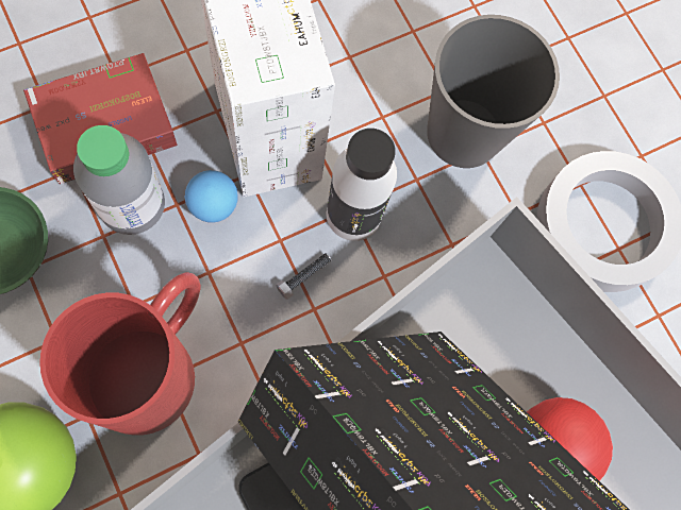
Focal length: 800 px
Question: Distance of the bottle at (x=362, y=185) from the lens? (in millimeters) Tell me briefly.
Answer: Roughly 513 millimetres.

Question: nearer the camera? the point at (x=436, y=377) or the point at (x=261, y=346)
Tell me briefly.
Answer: Looks like the point at (x=436, y=377).

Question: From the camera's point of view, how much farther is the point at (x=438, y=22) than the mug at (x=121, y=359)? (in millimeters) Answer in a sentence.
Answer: That's about 98 millimetres.

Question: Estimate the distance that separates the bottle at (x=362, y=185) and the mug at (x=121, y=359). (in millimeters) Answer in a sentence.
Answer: They're about 216 millimetres apart.

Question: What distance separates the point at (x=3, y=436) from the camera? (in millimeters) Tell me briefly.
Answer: About 487 millimetres from the camera.

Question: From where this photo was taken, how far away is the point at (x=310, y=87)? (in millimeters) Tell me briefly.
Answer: Roughly 471 millimetres.

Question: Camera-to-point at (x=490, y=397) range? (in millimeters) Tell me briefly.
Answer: Close to 507 millimetres.

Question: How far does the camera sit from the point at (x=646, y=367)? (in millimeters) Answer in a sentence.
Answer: It's roughly 543 millimetres from the lens.

